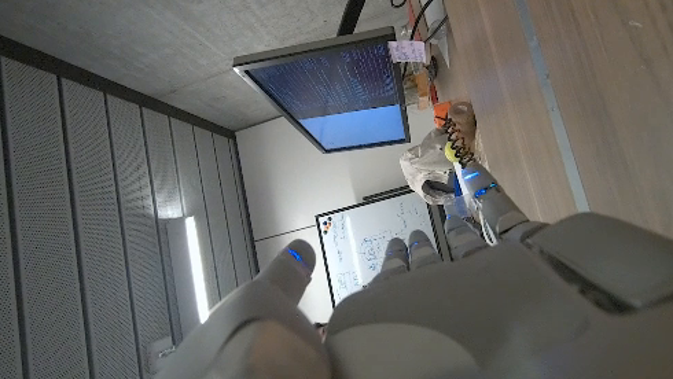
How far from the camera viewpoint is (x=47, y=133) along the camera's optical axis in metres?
1.378

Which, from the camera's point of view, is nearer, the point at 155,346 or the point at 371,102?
the point at 371,102

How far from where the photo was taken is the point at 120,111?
171.0cm

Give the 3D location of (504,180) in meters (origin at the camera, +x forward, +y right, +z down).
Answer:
(0.412, 0.241, -0.012)

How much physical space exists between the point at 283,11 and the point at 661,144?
1562 mm

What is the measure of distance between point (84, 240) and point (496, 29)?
1.686m

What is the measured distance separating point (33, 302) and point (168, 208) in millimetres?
704

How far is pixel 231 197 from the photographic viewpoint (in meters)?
2.370

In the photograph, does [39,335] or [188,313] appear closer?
[39,335]

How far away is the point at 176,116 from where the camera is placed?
2074mm

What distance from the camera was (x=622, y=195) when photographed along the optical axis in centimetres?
17.2

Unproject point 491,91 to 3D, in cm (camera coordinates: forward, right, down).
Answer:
(38.2, 20.5, -11.9)

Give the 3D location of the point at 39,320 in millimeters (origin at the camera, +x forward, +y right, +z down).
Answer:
(1208, -1051, 430)

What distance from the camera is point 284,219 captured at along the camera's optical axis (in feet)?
7.957

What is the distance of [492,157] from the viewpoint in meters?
0.448

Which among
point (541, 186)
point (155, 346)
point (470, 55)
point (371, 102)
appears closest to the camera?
point (541, 186)

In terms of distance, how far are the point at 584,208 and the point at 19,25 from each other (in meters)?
1.837

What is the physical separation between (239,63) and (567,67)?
2.158ft

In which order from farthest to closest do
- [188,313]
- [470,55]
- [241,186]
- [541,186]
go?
1. [241,186]
2. [188,313]
3. [470,55]
4. [541,186]

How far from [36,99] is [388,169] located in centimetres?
180.5

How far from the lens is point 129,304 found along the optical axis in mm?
1518

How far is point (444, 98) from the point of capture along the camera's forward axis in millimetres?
1100

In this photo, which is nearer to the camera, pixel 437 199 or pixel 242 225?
pixel 437 199
